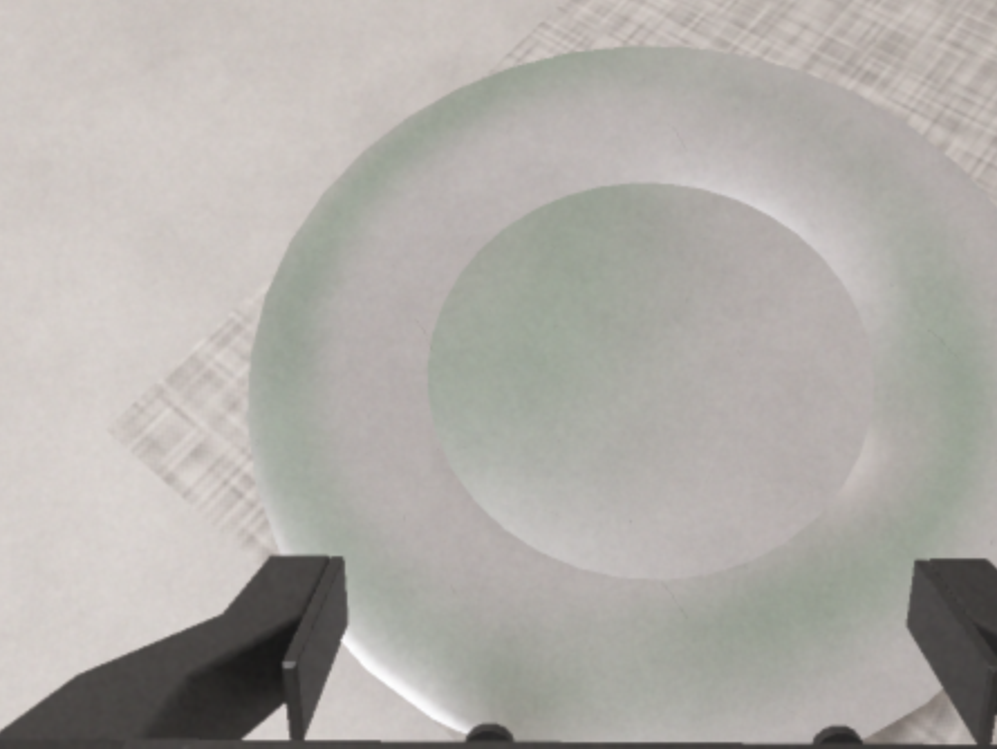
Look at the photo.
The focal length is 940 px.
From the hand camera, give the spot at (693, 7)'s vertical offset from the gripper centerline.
9.3 cm up

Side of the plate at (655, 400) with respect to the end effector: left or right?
Right

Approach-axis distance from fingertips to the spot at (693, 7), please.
21.6 cm

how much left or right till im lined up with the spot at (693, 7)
3.4 cm right

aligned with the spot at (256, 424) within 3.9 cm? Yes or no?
No

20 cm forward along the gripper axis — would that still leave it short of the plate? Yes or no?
No

